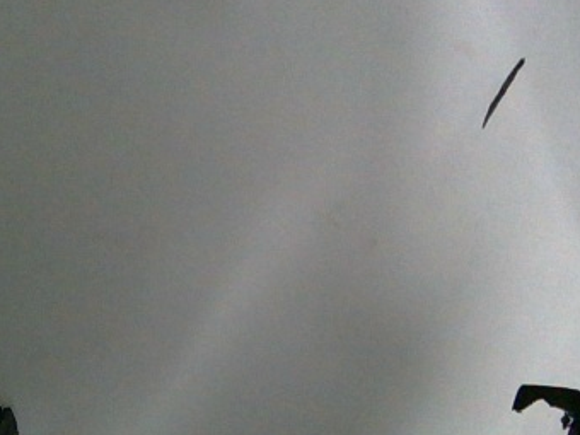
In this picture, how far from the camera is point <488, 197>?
19.9 cm
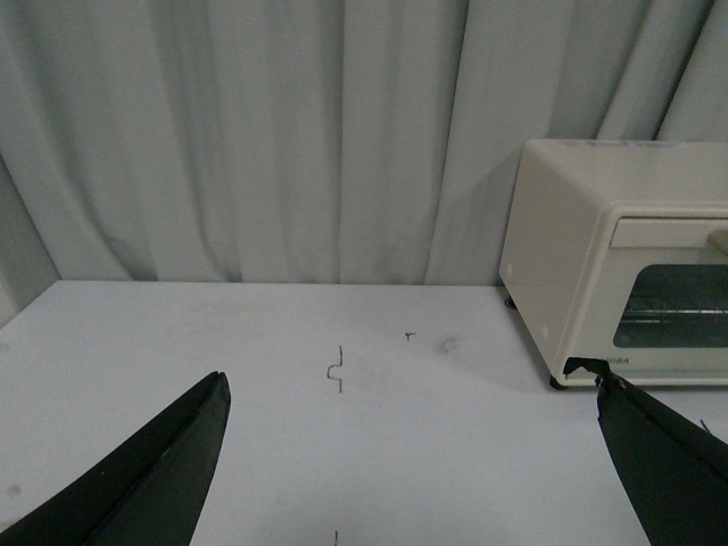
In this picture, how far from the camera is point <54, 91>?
46.4 cm
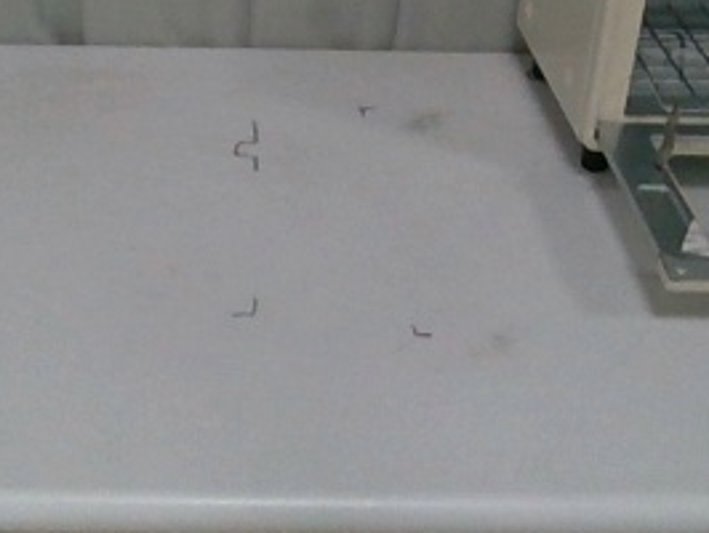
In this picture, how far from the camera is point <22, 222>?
60.5 cm
